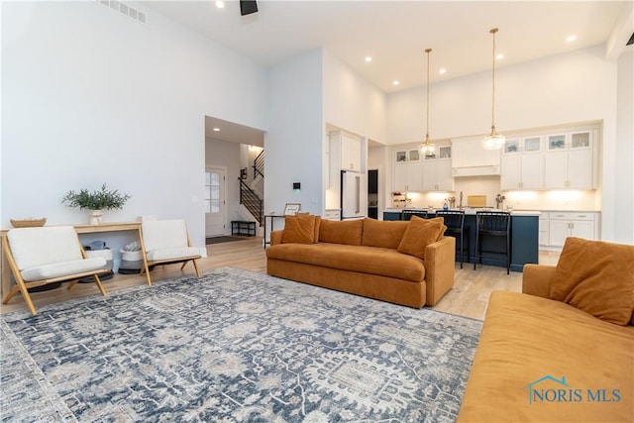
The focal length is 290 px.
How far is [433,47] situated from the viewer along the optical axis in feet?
20.0

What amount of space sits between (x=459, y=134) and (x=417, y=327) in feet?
21.4

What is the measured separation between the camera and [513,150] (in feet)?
23.2

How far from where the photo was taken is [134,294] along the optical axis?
133 inches

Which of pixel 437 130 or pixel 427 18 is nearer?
pixel 427 18

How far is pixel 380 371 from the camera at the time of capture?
1840mm

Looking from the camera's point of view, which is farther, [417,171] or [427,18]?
[417,171]

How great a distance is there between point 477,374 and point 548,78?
7.90 metres

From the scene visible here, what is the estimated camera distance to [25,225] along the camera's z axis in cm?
342

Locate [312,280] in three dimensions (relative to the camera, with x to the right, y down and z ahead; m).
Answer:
(-0.06, 0.91, 3.78)

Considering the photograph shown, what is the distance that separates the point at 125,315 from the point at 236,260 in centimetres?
268

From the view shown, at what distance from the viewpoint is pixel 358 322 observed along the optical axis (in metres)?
2.61

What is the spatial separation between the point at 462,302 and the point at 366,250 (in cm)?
122

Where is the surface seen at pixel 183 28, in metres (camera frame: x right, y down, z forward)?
(-2.52, -3.46, 5.41)

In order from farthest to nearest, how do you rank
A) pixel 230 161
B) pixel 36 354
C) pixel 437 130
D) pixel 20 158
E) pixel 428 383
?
pixel 230 161
pixel 437 130
pixel 20 158
pixel 36 354
pixel 428 383

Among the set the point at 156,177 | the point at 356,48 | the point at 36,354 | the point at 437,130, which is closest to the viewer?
the point at 36,354

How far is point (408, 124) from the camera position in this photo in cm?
839

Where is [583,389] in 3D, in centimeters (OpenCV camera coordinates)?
(93, 62, 100)

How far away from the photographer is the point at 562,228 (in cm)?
643

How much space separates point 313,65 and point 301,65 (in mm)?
353

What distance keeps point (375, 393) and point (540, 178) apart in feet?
24.1

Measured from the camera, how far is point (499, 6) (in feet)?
15.7

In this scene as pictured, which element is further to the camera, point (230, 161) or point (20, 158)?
point (230, 161)
